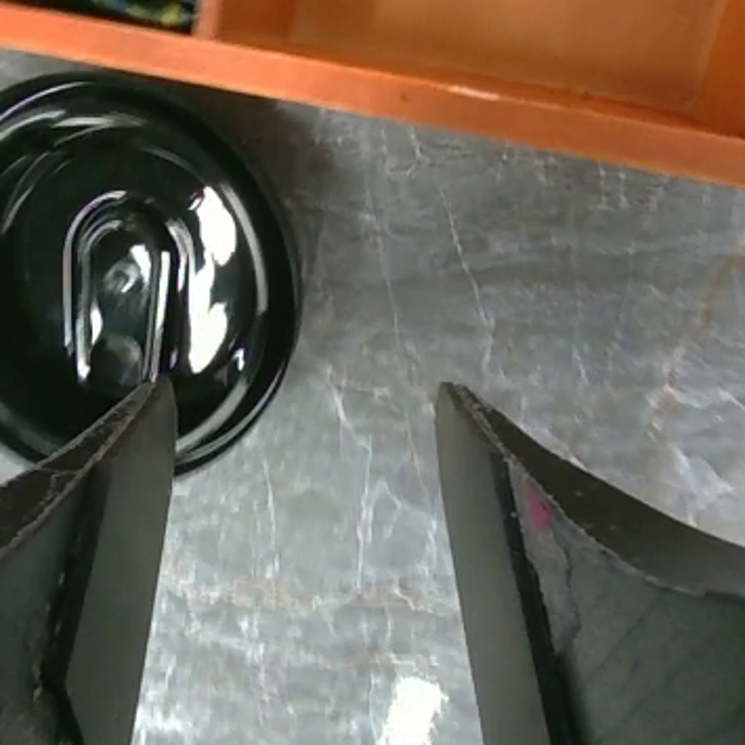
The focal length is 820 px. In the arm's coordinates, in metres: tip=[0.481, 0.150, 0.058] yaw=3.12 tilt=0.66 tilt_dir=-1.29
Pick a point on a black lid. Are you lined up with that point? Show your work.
Black lid: at (101, 248)
Spot straight below the gripper: (345, 335)
Offset right in the image ≈ -0.055 m
Offset up in the image ≈ 0.020 m
Image right, in the arm's axes = (cos(yaw), sin(yaw)) = (cos(3.12), sin(3.12)) = (-1.000, 0.022)
Image up, in the arm's axes = (-sin(yaw), cos(yaw)) = (-0.022, -1.000)
Move = offset right · image right + offset up · image up = -0.055 · (-1.000, 0.022) + 0.020 · (-0.022, -1.000) = (0.055, -0.021) m
Target = tip + move = (0.481, 0.150) + (0.055, -0.021) = (0.536, 0.129) m
Length of the move = √(0.055² + (-0.021)²) = 0.059 m
Lined up (within 0.02 m)? 0.059 ≥ 0.02, so no
